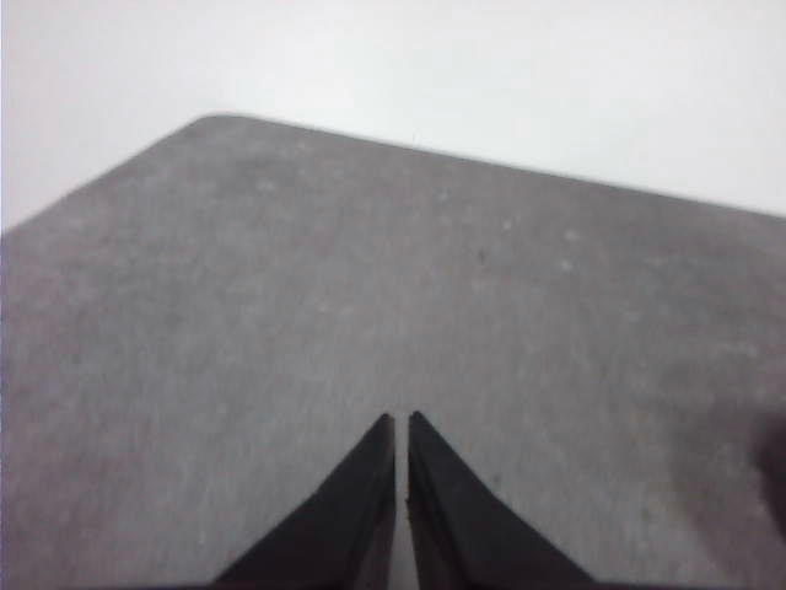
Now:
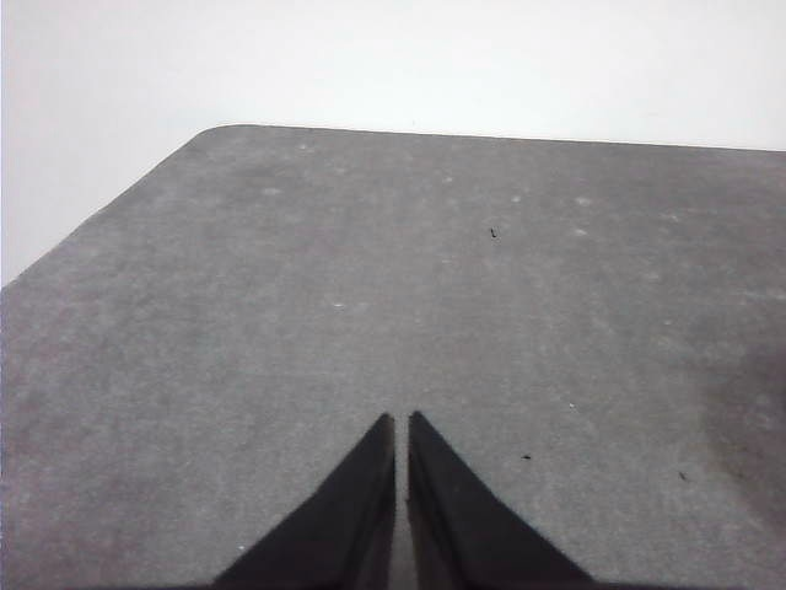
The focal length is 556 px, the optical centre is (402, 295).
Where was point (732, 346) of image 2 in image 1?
[702, 393]
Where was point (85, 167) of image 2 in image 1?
[76, 137]
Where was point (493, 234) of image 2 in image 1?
[482, 256]
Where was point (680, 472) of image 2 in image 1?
[643, 510]
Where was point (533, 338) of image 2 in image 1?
[512, 363]
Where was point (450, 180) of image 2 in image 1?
[444, 198]
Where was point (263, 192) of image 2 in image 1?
[258, 185]
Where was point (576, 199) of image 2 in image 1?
[565, 233]
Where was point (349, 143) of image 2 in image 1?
[348, 149]
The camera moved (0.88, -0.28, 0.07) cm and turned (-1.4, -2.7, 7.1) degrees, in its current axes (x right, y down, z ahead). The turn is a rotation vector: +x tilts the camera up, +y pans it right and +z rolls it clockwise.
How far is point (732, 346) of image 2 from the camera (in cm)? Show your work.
Same point in image 1: (702, 393)
Lens distortion: small
Corrected for the turn = (702, 393) rotated by (1.4, 2.7, -7.1) degrees = (745, 341)
Disparity in x = 745 - 732 = 13 px
Pixels from centre = 745 - 402 = 343 px
Depth = (focal length · move right - pixels from centre · move ahead) / disparity = (556 · 0.88 - 343 · 0.07) / 13 = (489.28 - 24.01) / 13 = 465.27 / 13 = 35.8 cm
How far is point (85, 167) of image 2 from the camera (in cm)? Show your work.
Same point in image 1: (76, 137)
Lens distortion: small
Corrected for the turn = (76, 137) rotated by (1.4, 2.7, -7.1) degrees = (91, 166)
Disparity in x = 91 - 85 = 6 px, too small to triangulate
Depth ≈ 75.3 cm
